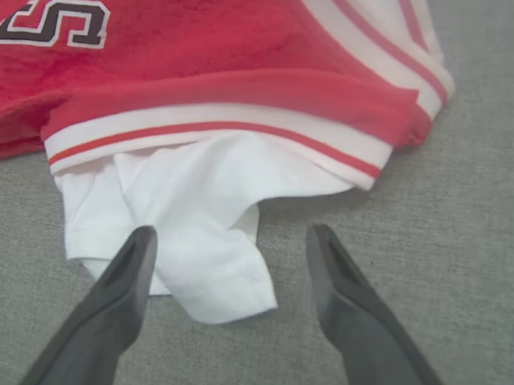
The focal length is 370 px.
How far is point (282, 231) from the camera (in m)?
0.14
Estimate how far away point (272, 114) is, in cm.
13.7
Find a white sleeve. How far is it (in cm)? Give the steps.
Position in the image: (175, 212)
Edges: (195, 142), (223, 322)
Size in the image = √((223 - 195)² + (322 - 142)²) = 182 px
True size ≈ 6.4 cm
Depth = focal length · true size / size in the image = 370 · 6.4 / 182 = 13.0 cm
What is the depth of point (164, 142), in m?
0.15
